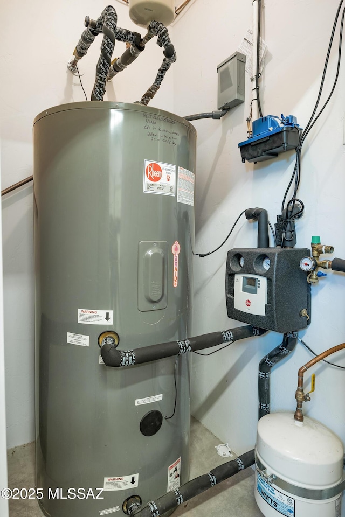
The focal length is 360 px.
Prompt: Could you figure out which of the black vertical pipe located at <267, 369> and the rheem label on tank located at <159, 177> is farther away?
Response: black vertical pipe

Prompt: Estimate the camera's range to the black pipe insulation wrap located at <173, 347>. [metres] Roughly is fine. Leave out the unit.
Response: 1.33

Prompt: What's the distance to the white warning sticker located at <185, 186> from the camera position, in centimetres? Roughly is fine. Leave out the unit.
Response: 145

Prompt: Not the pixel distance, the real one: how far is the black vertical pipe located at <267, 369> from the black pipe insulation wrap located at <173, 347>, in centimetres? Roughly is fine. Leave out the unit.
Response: 49

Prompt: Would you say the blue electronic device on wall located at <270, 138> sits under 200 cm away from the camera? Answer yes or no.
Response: Yes.

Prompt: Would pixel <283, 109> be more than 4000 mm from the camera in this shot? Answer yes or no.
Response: No.

